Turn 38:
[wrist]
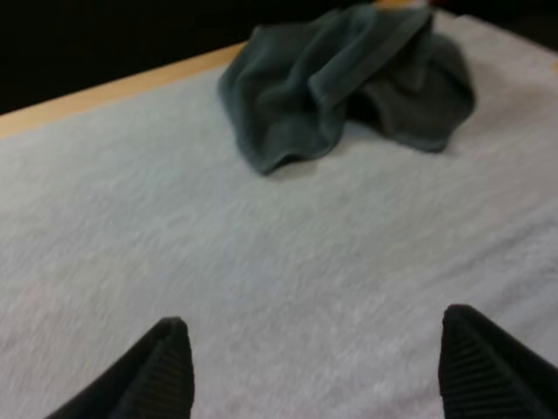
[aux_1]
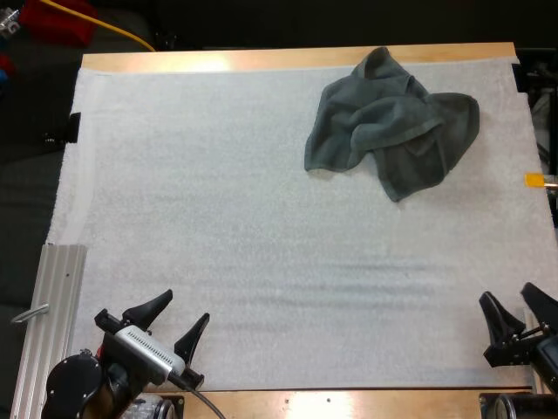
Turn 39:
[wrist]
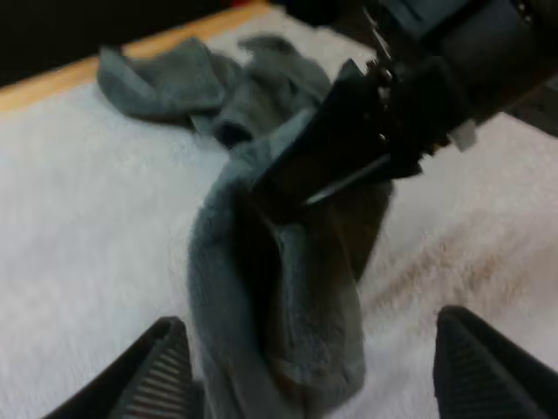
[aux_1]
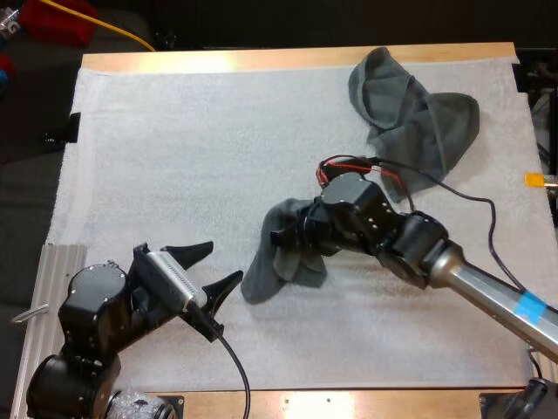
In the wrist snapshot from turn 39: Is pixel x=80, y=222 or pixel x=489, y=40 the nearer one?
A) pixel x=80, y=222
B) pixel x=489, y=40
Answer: B
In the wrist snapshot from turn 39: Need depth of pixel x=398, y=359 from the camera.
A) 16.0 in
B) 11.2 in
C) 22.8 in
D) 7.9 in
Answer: A
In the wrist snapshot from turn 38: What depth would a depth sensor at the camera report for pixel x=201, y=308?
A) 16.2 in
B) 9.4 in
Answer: A
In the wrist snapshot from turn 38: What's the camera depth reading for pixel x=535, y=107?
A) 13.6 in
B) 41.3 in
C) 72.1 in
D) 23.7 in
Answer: D
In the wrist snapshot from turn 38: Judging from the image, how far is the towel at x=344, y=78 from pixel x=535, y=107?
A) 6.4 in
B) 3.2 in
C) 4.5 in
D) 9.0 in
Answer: D
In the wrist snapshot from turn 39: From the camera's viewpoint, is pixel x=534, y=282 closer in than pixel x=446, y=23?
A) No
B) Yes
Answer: A
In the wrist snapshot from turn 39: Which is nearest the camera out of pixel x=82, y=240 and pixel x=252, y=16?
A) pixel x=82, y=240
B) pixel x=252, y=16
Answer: A
